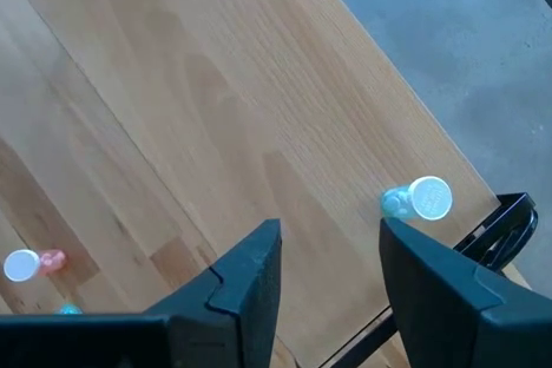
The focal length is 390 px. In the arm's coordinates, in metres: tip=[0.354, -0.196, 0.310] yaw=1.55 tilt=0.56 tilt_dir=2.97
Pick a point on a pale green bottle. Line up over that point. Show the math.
Pale green bottle: at (415, 199)
Spot straight below the gripper: (293, 240)
Error right in the image ≈ 0.068 m
Error up in the image ≈ 0.023 m
Image right, in the arm's axes = (cos(yaw), sin(yaw)) = (cos(1.55), sin(1.55)) = (0.021, 1.000)
Image up, in the arm's axes = (-sin(yaw), cos(yaw)) = (-1.000, 0.021)
Move = error right · image right + error up · image up = 0.068 · (0.021, 1.000) + 0.023 · (-1.000, 0.021) = (-0.022, 0.068) m
New position = tip + move = (0.354, -0.196) + (-0.022, 0.068) = (0.332, -0.128) m
Distance to move = √((-0.022)² + 0.068²) = 0.071 m
Lined up before the move (within 0.02 m)? 0.071 ≥ 0.02, so no
